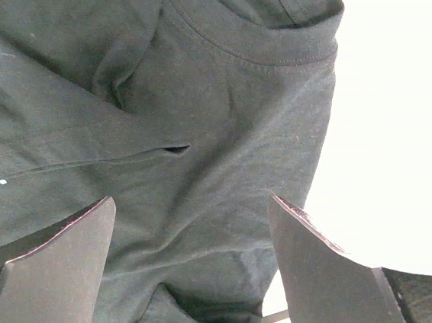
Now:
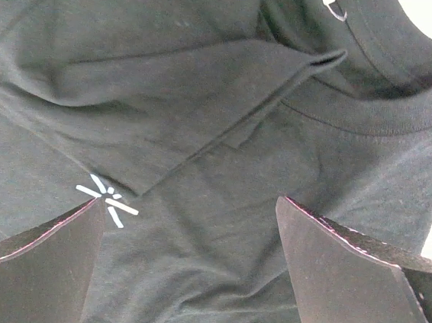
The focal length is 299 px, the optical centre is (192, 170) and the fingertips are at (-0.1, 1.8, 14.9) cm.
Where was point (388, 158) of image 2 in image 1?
[290, 89]
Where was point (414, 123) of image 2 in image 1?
[312, 54]
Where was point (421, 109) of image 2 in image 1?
[319, 39]
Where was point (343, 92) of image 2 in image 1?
[253, 22]
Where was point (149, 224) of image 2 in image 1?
[43, 176]
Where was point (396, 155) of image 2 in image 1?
[297, 86]
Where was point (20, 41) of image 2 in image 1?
out of view
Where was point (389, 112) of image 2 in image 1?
[293, 42]
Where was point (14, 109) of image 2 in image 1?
out of view
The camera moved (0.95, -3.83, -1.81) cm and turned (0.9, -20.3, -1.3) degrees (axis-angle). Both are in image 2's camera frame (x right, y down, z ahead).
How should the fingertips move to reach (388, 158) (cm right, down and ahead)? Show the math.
Match in image 1: (290, 89)
Lens distortion: small
With the camera's turn undone = (290, 89) rotated by (-0.9, 20.3, 1.3) degrees = (431, 81)
Shift in y = 81 - 158 = -77 px
Pixels from centre = 81 - 170 = -89 px
Depth = (focal length * move down - pixels from centre * move ahead) / shift = (299 * (-3.83) - (-89) * (-1.81)) / (-77) = (-1145.17 - 161.09) / (-77) = -1306.26 / (-77) = 17.0 cm
Right of the camera: about 11.3 cm
Down from the camera: about -0.7 cm
From the fingertips = (right, down, depth) - fingertips = (11.3, -0.7, 17.0) - (-0.1, 1.8, 14.9) = (11.4, -2.5, 2.1) cm
Between the fingers? no
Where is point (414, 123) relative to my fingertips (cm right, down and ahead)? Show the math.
Match in image 1: (312, 54)
Lens distortion: small
With the camera's turn undone = (312, 54) rotated by (-0.9, 20.3, 1.3) degrees = (465, 36)
Shift in y = 36 - 123 = -87 px
Pixels from centre = 36 - 170 = -134 px
Depth = (focal length * move down - pixels from centre * move ahead) / shift = (299 * (-3.83) - (-134) * (-1.81)) / (-87) = (-1145.17 - 242.54) / (-87) = -1387.71 / (-87) = 16.0 cm
Right of the camera = (x - centre x) * depth / focal length = (414 - 192) * 16.0 / 299 = 11.9 cm
Down from the camera = (y - centre y) * depth / focal length = (123 - 170) * 16.0 / 299 = -2.5 cm
From the fingertips = (right, down, depth) - fingertips = (11.9, -2.5, 16.0) - (-0.1, 1.8, 14.9) = (12.0, -4.3, 1.1) cm
Between the fingers? no
